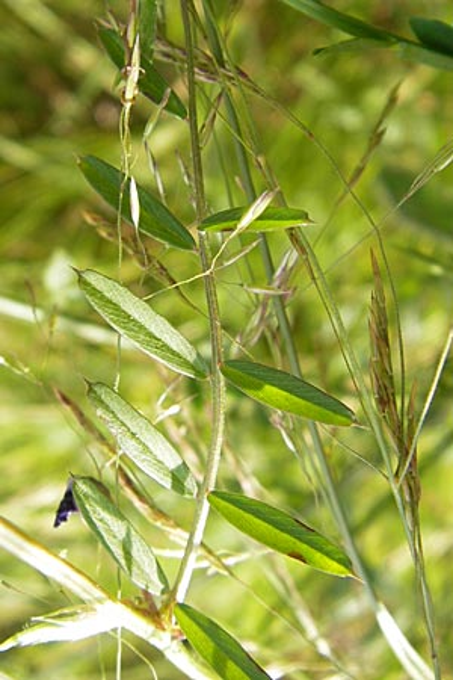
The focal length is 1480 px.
The narrow green leaflet seen at (281, 532) — real length? No need to be exact.
Answer:
21 mm
How far is the narrow green leaflet seen at (281, 532) from where the picture was taken? No need to be exact.
Answer:
191 mm
